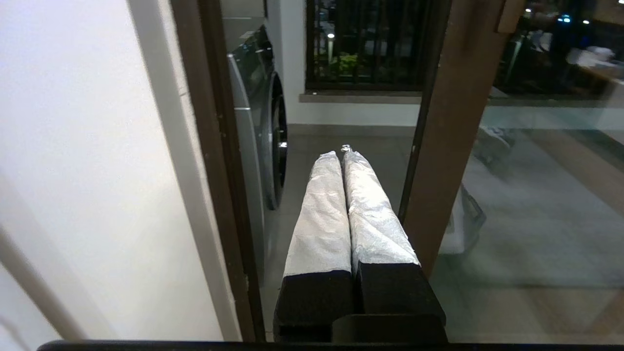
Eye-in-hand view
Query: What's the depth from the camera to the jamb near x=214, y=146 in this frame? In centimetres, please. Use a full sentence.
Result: From where the picture was taken, the jamb near x=214, y=146 is about 45.0 cm away.
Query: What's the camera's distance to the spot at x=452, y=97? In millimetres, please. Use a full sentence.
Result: The spot at x=452, y=97 is at a depth of 439 mm.
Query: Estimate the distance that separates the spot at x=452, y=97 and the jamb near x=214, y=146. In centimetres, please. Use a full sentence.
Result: As the crow flies, the spot at x=452, y=97 to the jamb near x=214, y=146 is 34.1 cm.
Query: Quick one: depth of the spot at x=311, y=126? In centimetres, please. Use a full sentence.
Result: The range from the camera to the spot at x=311, y=126 is 196.0 cm.
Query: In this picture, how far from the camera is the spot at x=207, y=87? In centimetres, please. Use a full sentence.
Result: In this image, the depth of the spot at x=207, y=87 is roughly 40.3 cm.
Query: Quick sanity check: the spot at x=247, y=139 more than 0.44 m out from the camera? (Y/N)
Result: Y
